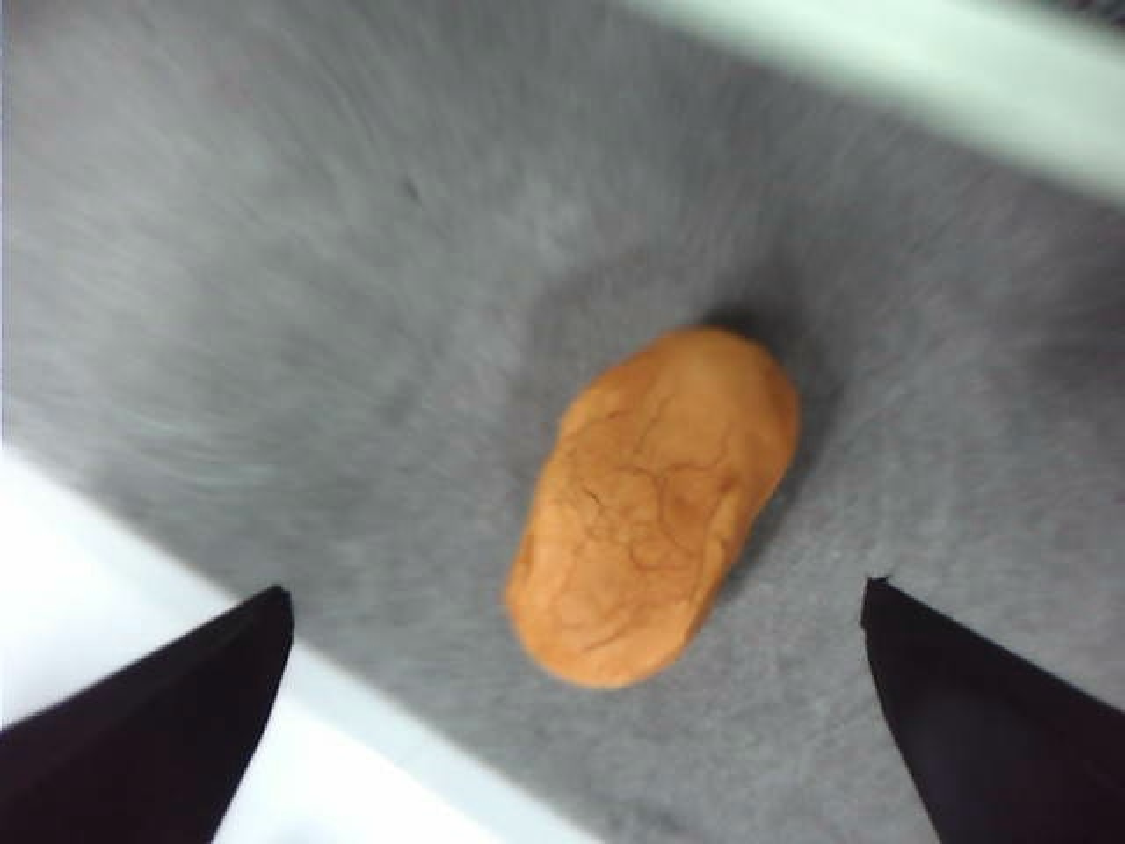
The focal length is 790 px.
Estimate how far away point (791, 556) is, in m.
0.208
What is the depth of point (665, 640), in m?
0.173
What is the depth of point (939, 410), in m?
0.195
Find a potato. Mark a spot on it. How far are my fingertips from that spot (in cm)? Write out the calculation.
Where the fingertips would meet: pixel (582, 609), depth: about 12.3 cm
Potato: pixel (670, 458), depth: about 17.1 cm
Ahead = object depth - fingertip depth = 17.1 - 12.3 = 4.8 cm
Right of the fingertips: about 1.9 cm
Down from the fingertips: about -2.1 cm
Distance = sqrt(ahead^2 + right^2 + down^2) = sqrt(4.8^2 + 1.9^2 + (-2.1)^2) = 5.6 cm
